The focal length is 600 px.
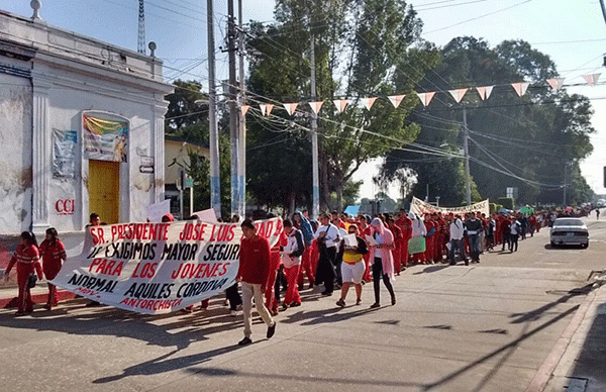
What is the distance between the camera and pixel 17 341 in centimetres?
844

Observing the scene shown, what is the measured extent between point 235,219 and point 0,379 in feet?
25.6

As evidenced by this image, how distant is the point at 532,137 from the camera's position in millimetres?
69562

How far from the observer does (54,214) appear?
15.6m

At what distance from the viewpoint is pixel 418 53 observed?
121 feet

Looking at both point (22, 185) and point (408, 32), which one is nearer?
point (22, 185)

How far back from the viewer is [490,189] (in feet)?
221

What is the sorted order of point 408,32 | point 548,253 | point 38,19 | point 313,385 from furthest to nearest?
point 408,32 → point 548,253 → point 38,19 → point 313,385

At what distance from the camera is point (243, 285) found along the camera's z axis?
8.33 m

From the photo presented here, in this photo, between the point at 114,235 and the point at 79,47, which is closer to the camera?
the point at 114,235

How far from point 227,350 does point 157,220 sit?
6941 millimetres

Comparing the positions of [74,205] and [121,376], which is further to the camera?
[74,205]

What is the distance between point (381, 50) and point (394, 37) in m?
1.28

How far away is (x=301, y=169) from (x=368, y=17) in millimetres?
10715

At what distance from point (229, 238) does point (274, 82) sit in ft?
77.0

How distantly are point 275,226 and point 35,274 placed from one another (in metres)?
4.85

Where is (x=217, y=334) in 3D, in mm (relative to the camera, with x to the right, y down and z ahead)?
(-1264, 2056, 8867)

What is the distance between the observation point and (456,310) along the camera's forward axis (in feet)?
35.5

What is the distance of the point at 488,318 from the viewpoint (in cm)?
1011

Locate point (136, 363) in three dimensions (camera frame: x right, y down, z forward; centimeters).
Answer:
(-199, 200, 716)

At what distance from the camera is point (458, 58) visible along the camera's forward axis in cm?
6375

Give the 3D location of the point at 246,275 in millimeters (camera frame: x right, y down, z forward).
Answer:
(-774, 1094, 8266)

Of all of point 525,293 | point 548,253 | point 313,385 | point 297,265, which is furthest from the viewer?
point 548,253
